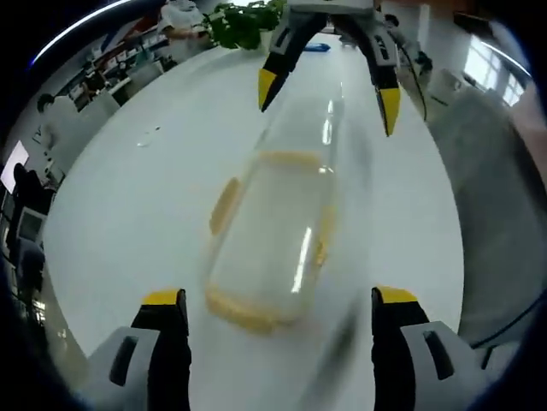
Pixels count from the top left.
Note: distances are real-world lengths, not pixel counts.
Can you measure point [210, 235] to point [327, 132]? 8.7in.
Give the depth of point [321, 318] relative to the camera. 5.4in.
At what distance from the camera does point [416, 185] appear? 7.9in.
